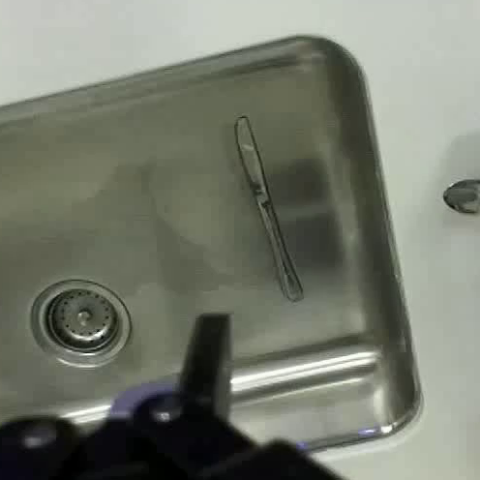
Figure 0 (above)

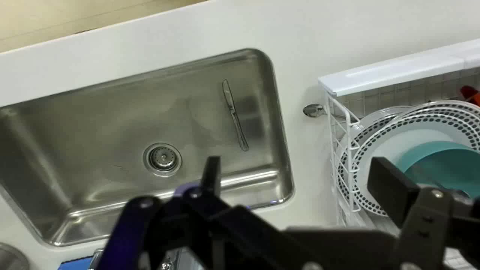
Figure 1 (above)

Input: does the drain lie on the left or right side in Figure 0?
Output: Left.
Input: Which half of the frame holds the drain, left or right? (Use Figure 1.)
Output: Left.
